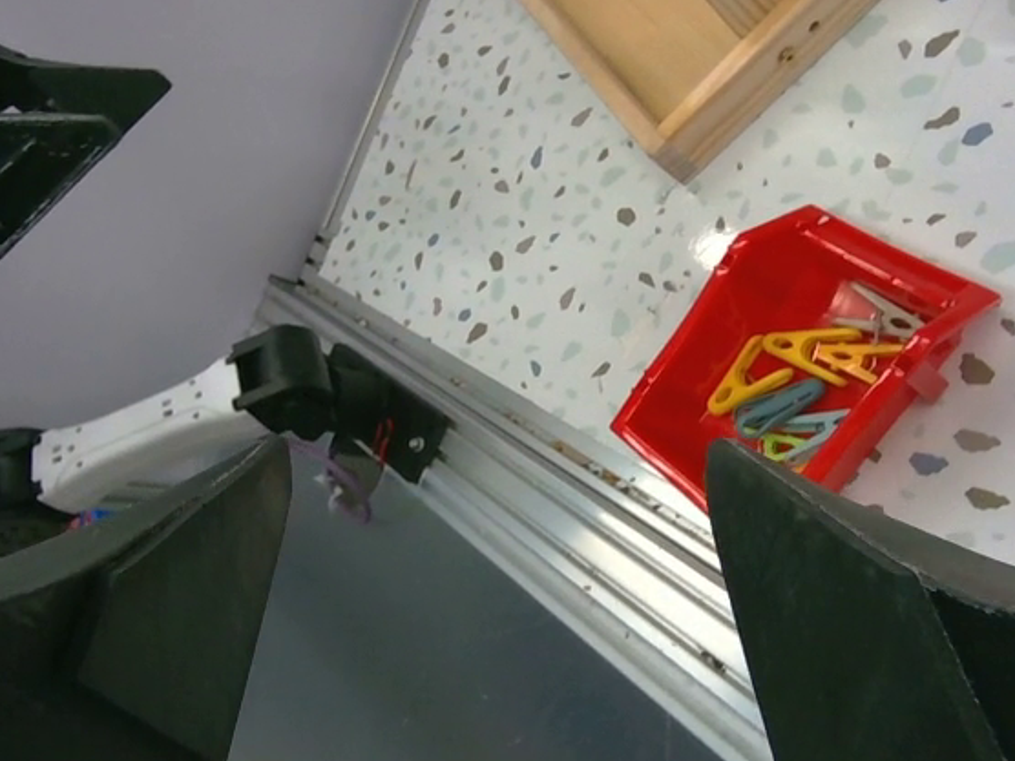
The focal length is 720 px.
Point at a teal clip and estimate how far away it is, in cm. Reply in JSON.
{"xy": [778, 406], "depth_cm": 43.3}
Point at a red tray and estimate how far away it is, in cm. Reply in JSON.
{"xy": [778, 281], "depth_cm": 45.0}
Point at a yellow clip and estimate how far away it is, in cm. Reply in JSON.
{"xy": [734, 391], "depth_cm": 45.9}
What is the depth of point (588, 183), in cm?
59.7
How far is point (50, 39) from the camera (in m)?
0.666
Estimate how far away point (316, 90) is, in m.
0.848
